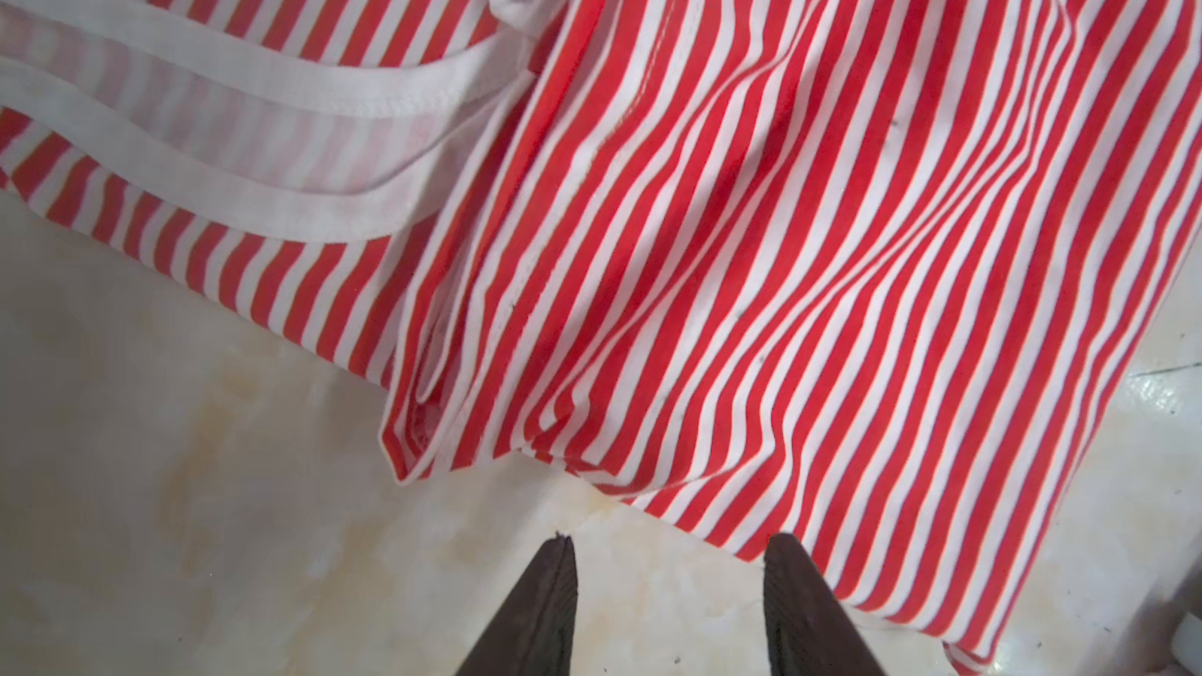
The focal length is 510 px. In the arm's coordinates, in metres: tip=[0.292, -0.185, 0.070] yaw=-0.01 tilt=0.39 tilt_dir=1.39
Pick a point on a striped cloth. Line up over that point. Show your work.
Striped cloth: pixel (780, 276)
Going straight down, the gripper lands at: (646, 468)
Offset right in the picture ≈ 0.036 m
Offset up in the picture ≈ 0.050 m
Picture right, in the arm's axes = (cos(yaw), sin(yaw)) = (cos(-0.01), sin(-0.01)) = (1.000, -0.010)
Picture up, in the arm's axes = (-sin(yaw), cos(yaw)) = (0.010, 1.000)
Move = offset right * picture right + offset up * picture up = 0.036 * (1.000, -0.010) + 0.050 * (0.010, 1.000) = (0.036, 0.050) m
Goal = tip + move = (0.292, -0.185) + (0.036, 0.050) = (0.328, -0.135) m
Distance to move = sqrt(0.036^2 + 0.050^2) = 0.062 m
Lined up to begin with (within 0.02 m)? 0.062 >= 0.02, so no
